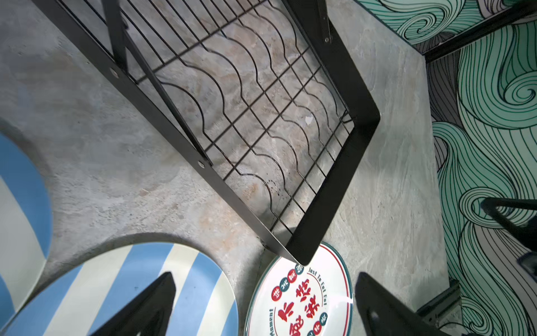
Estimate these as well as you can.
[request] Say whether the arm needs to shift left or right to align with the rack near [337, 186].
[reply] Right!
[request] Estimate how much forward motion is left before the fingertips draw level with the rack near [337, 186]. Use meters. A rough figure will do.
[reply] Close to 0.17 meters.
